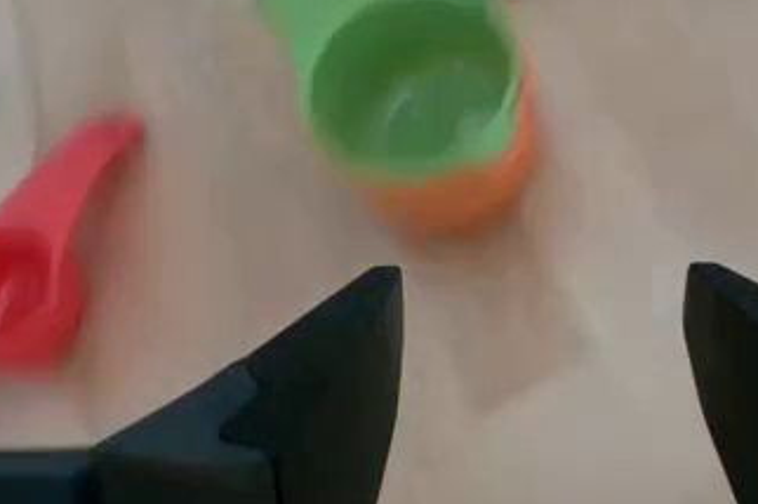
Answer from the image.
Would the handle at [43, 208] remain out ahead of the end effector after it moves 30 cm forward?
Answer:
No
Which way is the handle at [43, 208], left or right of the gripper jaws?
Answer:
Left
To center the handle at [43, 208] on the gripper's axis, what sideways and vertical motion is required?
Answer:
18.7 cm to the left and 7.2 cm down
